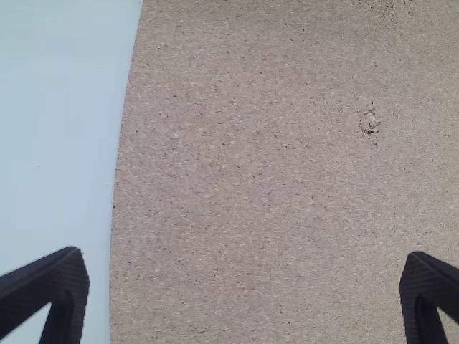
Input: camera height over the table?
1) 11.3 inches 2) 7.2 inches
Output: 2
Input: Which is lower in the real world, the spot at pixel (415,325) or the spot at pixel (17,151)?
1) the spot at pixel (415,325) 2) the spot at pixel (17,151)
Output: 2
